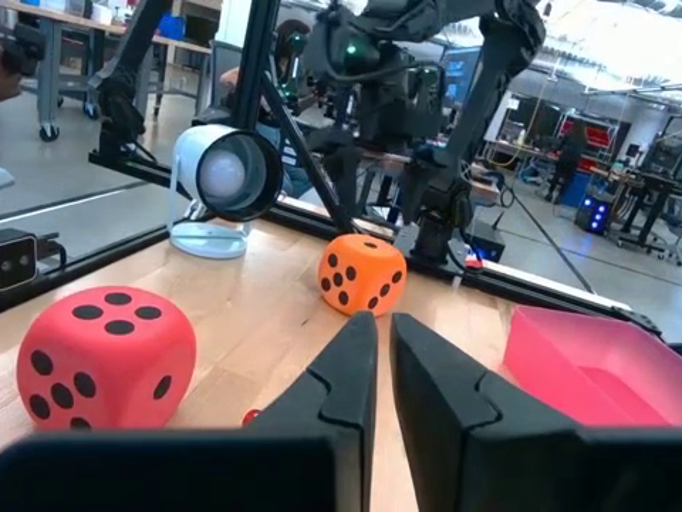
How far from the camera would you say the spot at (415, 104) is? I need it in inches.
22.2 in

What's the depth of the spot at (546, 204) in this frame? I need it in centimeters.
503.1 cm

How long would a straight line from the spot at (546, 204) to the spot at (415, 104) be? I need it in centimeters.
497.7 cm

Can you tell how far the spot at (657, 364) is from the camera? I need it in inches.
21.4 in

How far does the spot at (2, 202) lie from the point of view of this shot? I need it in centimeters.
249.8 cm

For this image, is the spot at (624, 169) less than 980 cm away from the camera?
yes

